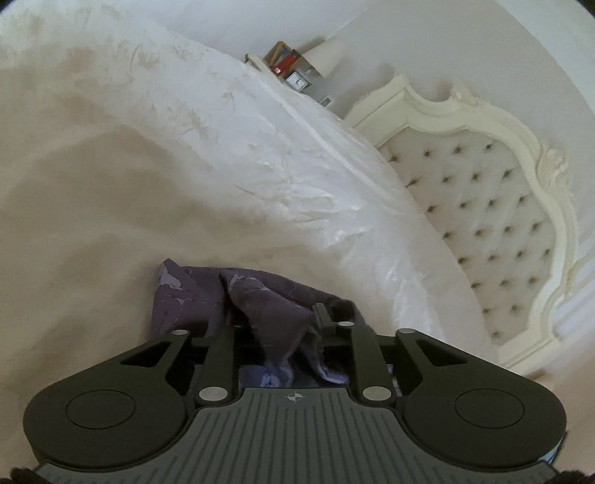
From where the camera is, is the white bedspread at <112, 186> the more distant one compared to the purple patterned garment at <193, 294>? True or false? true
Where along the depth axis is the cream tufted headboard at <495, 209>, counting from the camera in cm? 109.2 cm
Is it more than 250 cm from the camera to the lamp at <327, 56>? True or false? false
